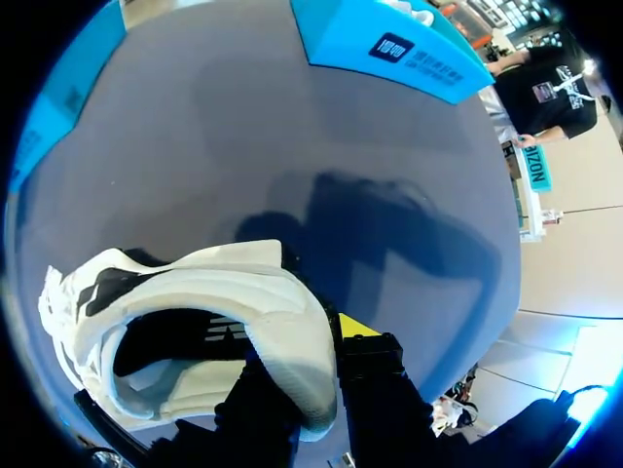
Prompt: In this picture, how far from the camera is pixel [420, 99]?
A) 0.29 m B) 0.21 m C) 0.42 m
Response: A)

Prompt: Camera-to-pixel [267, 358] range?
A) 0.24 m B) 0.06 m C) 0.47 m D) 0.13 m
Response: B)

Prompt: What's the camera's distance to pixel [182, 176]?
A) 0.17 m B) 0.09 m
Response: A)

